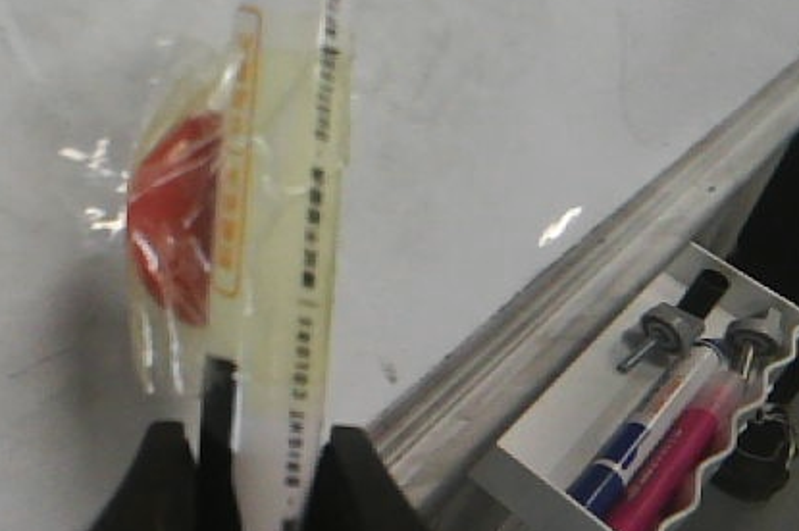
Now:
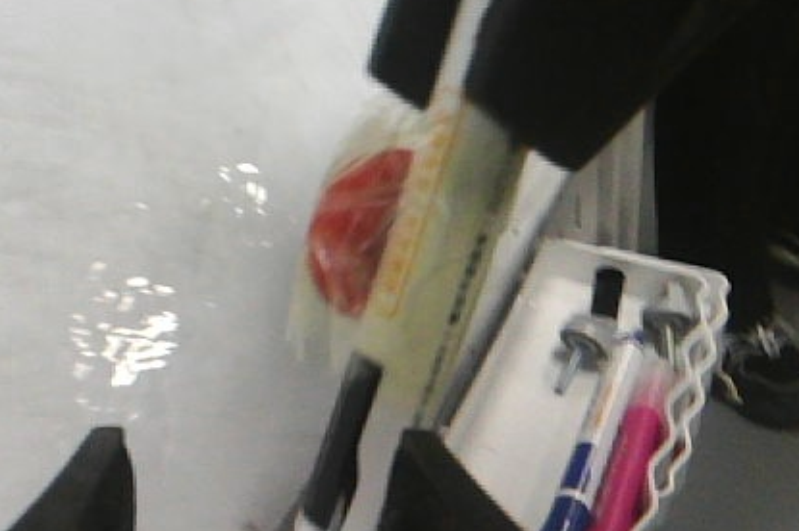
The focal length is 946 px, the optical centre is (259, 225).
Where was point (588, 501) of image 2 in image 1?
[625, 477]
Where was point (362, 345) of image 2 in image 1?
moved
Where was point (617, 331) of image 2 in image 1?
[702, 335]
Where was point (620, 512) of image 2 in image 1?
[655, 499]
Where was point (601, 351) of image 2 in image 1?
[680, 346]
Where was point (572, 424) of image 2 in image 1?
[626, 403]
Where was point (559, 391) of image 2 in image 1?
[621, 369]
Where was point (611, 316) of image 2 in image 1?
[699, 319]
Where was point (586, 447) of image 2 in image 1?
[637, 428]
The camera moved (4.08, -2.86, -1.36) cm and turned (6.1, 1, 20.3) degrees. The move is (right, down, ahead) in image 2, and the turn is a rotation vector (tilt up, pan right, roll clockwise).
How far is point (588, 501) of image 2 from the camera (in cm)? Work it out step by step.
Same point in image 1: (625, 477)
Lens distortion: small
Corrected for the turn = (625, 477) rotated by (-6.1, -1, -20.3) degrees = (700, 439)
Disparity in x = 700 - 588 = 112 px
Pixels from centre = 700 - 259 = 441 px
Depth = (focal length · move right - pixels from centre · move ahead) / disparity = (946 · 4.08 - 441 · (-1.36)) / 112 = (3859.68 - (-599.76)) / 112 = 4459.44 / 112 = 39.8 cm
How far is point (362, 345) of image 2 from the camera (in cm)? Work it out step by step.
Same point in image 1: it moved, so can't triangulate
Estimated depth ≈ 15.0 cm
